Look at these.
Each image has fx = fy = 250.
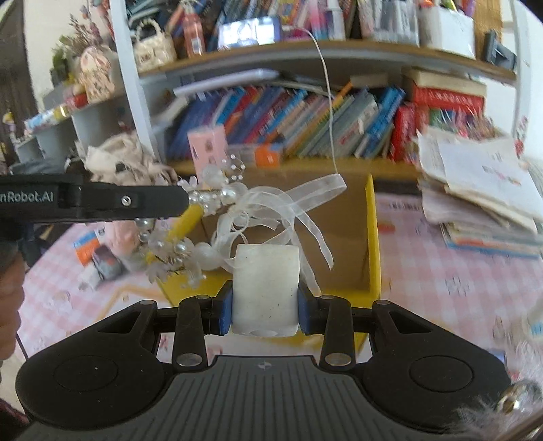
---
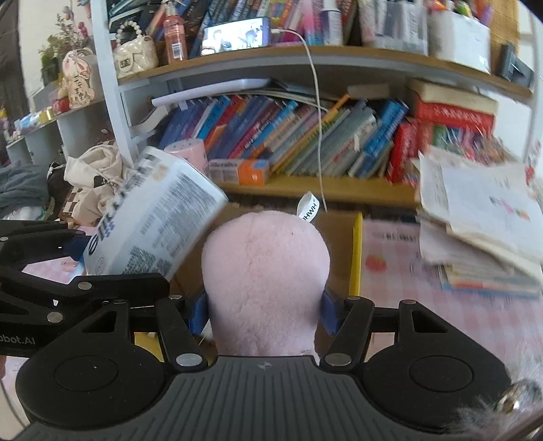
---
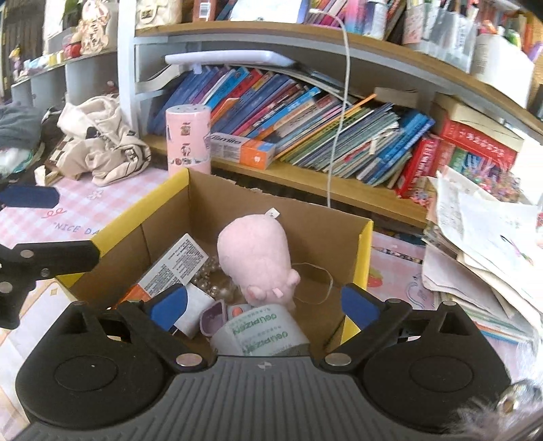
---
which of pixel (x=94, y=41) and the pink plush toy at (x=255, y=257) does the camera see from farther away Of pixel (x=94, y=41) and the pink plush toy at (x=255, y=257), the more remote from the camera is pixel (x=94, y=41).
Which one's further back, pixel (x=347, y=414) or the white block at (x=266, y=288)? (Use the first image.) From the camera's viewpoint, the farther of pixel (x=347, y=414) and the white block at (x=266, y=288) is the white block at (x=266, y=288).
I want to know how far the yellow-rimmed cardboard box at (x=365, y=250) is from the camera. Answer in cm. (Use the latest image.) The camera sees the yellow-rimmed cardboard box at (x=365, y=250) at a depth of 22.5cm.
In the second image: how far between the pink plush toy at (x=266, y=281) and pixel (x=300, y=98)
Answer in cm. The pink plush toy at (x=266, y=281) and pixel (x=300, y=98) are 46.2cm apart.
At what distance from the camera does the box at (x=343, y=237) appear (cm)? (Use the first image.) The estimated depth of the box at (x=343, y=237) from the camera is 39.7cm.
